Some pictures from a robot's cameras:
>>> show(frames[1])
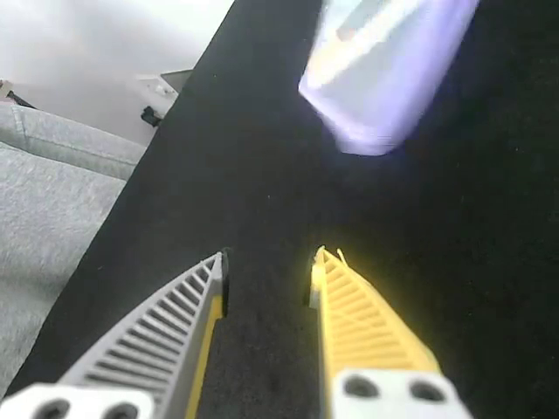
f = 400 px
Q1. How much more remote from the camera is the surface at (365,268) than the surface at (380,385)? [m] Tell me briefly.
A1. Looks like 0.176 m.

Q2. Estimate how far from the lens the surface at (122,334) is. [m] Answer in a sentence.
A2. I'd say 0.088 m.

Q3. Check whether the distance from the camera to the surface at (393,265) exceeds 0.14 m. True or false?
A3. True.

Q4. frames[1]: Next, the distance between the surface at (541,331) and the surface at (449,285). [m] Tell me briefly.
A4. Around 0.046 m, point to point.

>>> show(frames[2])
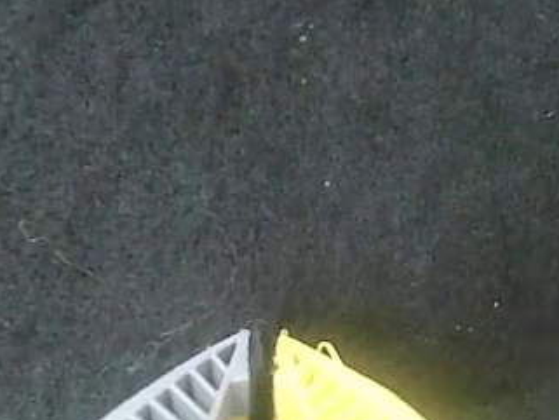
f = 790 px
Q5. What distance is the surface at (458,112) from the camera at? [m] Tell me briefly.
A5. Maybe 0.140 m.

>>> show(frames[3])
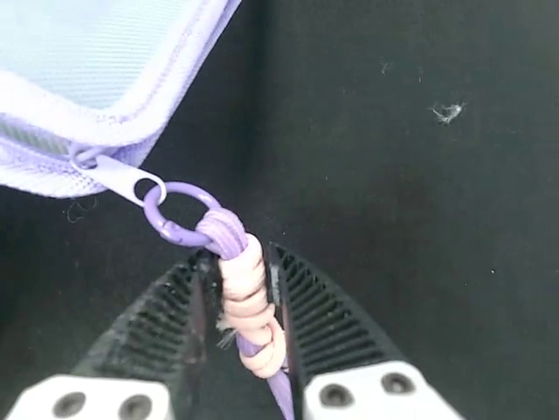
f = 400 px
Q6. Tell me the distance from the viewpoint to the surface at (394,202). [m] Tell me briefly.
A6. Looks like 0.243 m.

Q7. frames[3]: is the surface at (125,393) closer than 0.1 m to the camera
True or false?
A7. True.

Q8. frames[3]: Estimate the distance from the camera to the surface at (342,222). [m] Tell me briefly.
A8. 0.232 m.

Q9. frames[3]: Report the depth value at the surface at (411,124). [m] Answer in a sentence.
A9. The camera is 0.254 m from the surface at (411,124).

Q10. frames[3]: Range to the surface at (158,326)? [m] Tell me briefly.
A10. Depth: 0.093 m.

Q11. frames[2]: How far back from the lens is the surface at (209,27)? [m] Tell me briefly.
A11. 0.146 m, roughly.

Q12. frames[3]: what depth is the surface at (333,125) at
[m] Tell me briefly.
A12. Around 0.239 m.

